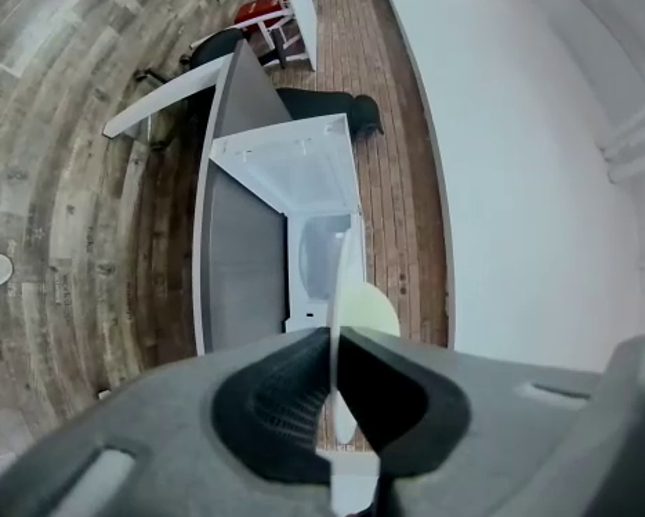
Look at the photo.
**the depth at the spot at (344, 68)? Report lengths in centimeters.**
Its depth is about 115.0 cm.

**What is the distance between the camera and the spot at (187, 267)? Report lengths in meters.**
Approximately 1.157 m.

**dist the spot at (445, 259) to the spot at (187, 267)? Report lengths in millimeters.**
My estimate is 1485 mm.

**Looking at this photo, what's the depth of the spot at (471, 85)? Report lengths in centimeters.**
Maybe 83.7 cm.

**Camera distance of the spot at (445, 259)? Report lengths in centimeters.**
The camera is 102.3 cm from the spot at (445, 259).

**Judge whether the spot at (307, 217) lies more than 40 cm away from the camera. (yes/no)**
Yes

